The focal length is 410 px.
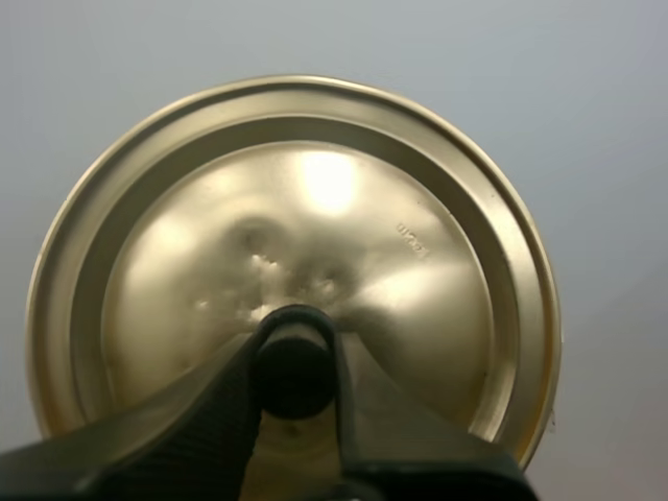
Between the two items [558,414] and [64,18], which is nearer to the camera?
[64,18]

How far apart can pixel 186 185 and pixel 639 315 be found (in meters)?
0.50

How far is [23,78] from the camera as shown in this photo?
325mm

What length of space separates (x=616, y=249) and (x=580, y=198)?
0.252ft

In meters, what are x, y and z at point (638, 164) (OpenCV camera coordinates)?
(0.283, -0.081, 0.383)

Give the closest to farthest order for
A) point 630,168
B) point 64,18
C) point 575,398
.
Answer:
point 64,18 → point 630,168 → point 575,398

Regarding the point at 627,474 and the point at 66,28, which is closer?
the point at 66,28

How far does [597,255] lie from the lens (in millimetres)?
413

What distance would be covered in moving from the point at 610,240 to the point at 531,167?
0.411 ft

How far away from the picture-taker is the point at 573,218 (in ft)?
1.29

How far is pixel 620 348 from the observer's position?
18.19 inches

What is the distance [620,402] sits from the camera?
49.1cm

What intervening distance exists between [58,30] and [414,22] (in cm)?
28.5

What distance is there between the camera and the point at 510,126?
357 mm

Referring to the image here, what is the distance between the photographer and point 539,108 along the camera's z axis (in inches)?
14.00

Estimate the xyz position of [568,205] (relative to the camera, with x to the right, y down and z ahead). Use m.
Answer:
(0.218, -0.043, 0.388)

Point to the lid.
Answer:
[312, 208]

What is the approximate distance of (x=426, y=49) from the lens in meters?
0.33
